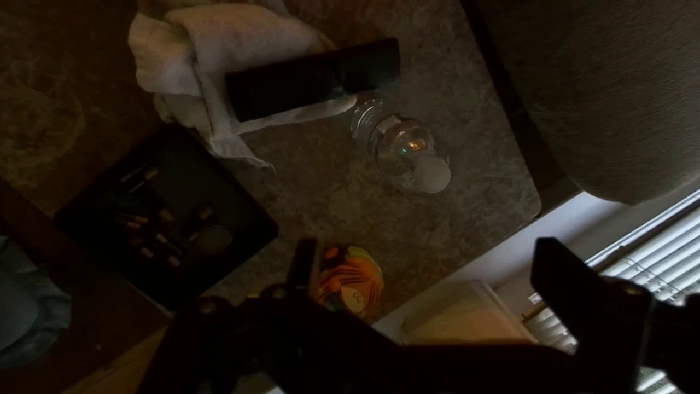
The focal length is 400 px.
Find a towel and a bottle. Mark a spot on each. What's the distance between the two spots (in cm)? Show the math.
Towel: at (215, 40), depth ≈ 35.4 cm
Bottle: at (395, 138), depth ≈ 35.2 cm
Difference across the image ≈ 18.1 cm
Depth difference = 35.4 - 35.2 = 0.2 cm
Straight-line distance = √(difference across the image² + depth difference²) = √(18.1² + 0.2²) = 18.1 cm
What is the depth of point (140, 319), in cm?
118.1
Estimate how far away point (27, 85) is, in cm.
40.8
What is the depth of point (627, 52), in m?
0.375
